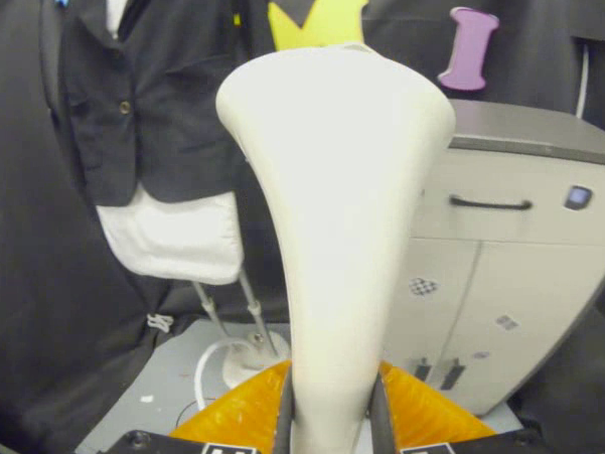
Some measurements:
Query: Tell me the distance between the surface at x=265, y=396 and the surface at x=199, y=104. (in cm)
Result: 45.5
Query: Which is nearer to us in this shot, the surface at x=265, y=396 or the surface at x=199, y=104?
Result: surface at x=265, y=396
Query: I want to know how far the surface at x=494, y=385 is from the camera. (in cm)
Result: 57.4
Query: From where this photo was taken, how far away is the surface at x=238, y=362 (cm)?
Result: 110.8
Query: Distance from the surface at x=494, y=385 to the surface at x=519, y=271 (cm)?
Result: 41.8
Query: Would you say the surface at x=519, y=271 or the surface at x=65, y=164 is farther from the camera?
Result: surface at x=65, y=164
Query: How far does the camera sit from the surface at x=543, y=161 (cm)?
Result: 29.3
